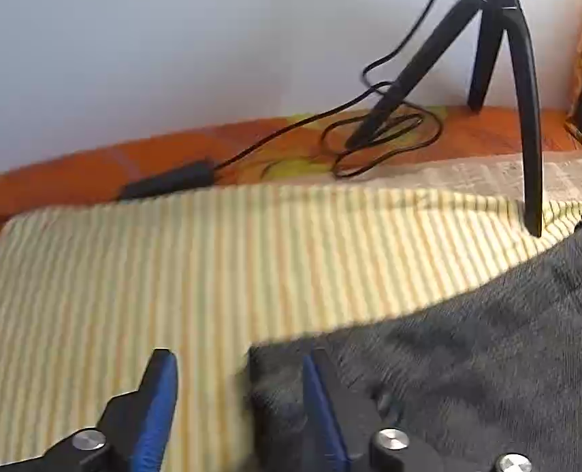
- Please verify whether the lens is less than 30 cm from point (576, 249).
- Yep
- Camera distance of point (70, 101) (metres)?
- It's 0.283 m away.
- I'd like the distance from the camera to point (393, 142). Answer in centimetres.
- About 32.0 cm.
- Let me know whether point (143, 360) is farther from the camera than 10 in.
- Nope
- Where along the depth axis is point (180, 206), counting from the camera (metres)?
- Depth: 0.259 m.
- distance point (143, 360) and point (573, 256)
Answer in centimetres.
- Roughly 24.4 cm in a straight line.
